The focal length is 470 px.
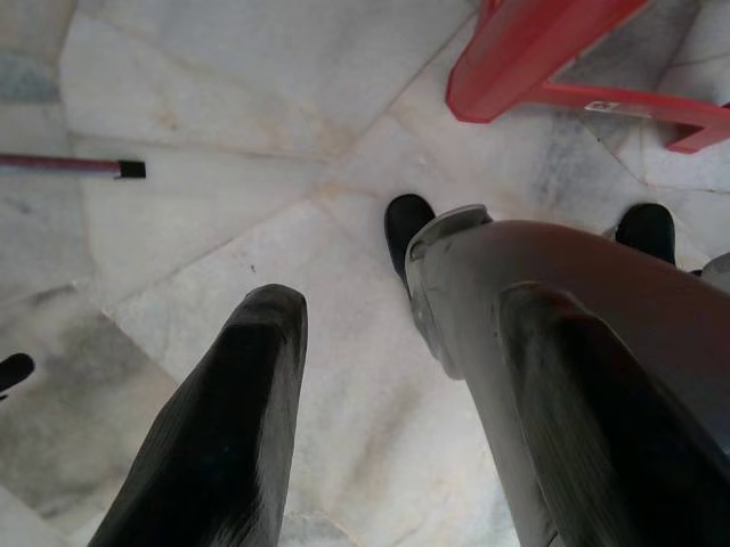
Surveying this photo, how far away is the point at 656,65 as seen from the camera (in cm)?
58.7

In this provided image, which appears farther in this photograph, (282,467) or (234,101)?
(234,101)

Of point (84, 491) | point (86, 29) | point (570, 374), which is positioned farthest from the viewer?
point (84, 491)

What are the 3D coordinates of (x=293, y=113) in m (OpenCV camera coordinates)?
(-0.098, -0.211, 0.603)

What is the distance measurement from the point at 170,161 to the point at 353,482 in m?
0.52

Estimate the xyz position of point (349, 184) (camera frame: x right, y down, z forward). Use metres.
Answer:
(-0.025, -0.120, 0.616)

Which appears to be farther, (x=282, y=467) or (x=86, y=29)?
(x=86, y=29)

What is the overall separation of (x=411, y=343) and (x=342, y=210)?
0.20 m

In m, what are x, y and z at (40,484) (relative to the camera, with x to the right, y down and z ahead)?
(-0.488, 0.313, 0.687)

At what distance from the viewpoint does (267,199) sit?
2.033ft

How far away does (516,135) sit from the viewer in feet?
1.98

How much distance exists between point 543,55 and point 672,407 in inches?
15.56

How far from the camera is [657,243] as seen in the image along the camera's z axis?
1.945ft

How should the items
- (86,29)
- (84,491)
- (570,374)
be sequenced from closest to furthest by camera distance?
1. (570,374)
2. (86,29)
3. (84,491)

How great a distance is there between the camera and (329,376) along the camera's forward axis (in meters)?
0.65

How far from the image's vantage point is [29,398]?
0.67 meters

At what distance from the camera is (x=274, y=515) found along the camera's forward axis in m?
0.07

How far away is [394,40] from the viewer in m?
0.59

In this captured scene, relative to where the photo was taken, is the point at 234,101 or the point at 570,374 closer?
the point at 570,374

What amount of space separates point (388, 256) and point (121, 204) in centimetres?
36.7

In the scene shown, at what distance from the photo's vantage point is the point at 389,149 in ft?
2.00

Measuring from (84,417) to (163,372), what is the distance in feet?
0.46

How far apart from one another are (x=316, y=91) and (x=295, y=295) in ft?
1.84
